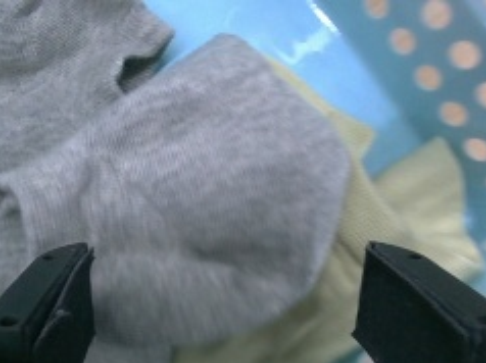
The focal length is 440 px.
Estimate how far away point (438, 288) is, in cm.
7.6
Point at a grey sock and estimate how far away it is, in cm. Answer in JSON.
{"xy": [195, 182], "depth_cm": 9.9}
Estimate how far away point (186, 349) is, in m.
0.14
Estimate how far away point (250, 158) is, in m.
0.10
